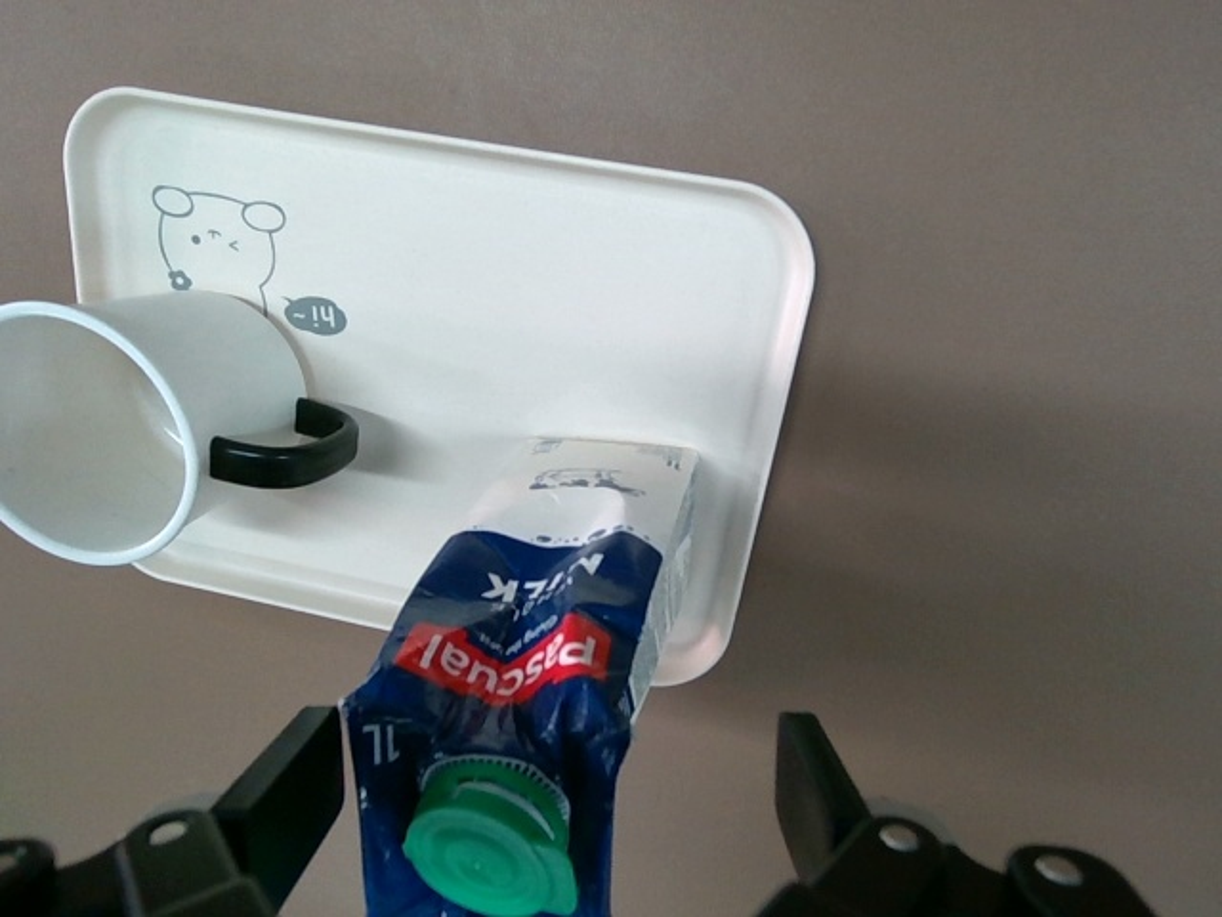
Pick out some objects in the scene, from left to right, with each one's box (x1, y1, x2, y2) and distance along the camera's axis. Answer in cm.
white mug: [0, 290, 357, 565], 31.4 cm
white rectangular tray: [65, 90, 813, 684], 30.5 cm
blue milk carton: [344, 439, 697, 917], 15.1 cm

